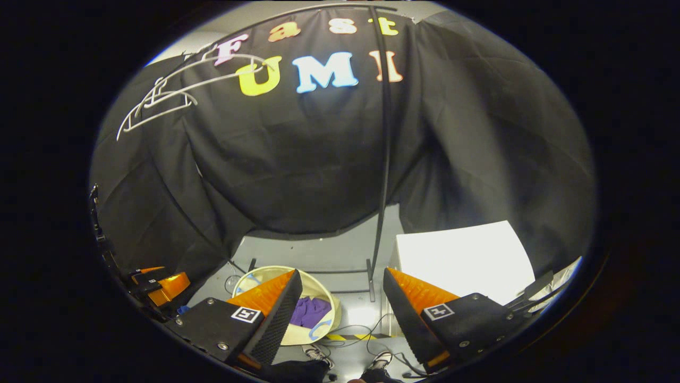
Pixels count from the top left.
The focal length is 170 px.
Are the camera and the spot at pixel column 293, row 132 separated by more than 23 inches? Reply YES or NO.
YES.
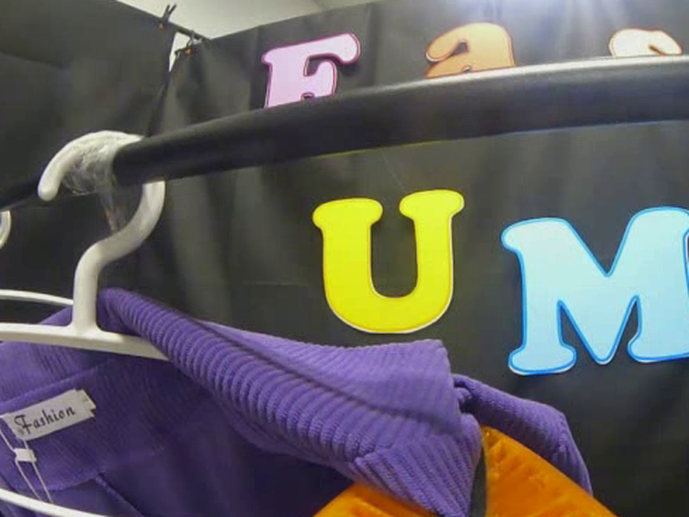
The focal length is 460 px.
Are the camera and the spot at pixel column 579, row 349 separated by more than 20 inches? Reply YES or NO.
YES.
